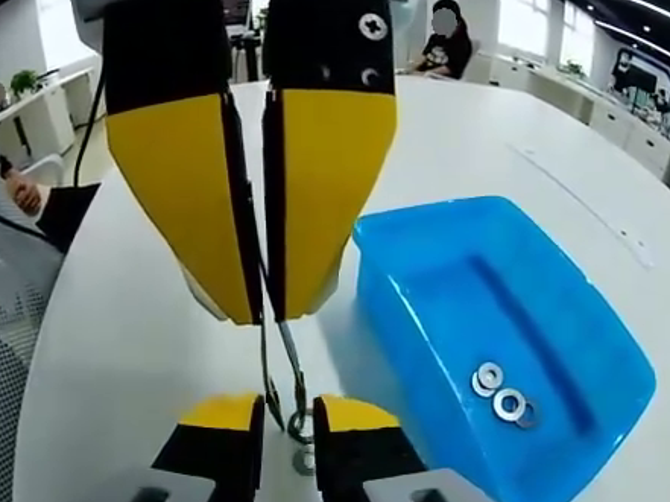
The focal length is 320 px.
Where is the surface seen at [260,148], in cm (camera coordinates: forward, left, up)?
(37.0, 8.8, 12.6)

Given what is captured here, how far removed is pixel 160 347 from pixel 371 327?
4.89 inches

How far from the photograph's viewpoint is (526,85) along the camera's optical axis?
2.334 m

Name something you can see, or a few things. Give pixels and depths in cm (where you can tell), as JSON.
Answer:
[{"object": "thin steel tweezers", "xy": [298, 379]}, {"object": "loose washer", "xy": [303, 460], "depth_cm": 12.4}, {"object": "blue container", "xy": [412, 336], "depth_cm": 13.2}]

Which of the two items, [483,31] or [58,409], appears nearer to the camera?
[58,409]

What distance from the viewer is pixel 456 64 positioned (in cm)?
188.3

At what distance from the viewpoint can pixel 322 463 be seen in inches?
2.76

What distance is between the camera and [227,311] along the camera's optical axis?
64 millimetres

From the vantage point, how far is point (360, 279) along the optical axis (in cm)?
18.2

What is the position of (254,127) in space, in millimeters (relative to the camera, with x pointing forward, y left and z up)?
(429, 113, 180)

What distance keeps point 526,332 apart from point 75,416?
27.6cm

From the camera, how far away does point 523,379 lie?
0.154 m

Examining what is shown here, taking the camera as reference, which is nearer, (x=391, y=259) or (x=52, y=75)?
(x=391, y=259)

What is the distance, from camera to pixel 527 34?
3.395 meters

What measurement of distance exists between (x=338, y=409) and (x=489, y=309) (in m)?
0.145

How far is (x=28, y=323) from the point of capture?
166mm

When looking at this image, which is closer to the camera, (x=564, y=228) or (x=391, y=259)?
(x=391, y=259)

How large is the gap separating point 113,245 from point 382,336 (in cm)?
22.5
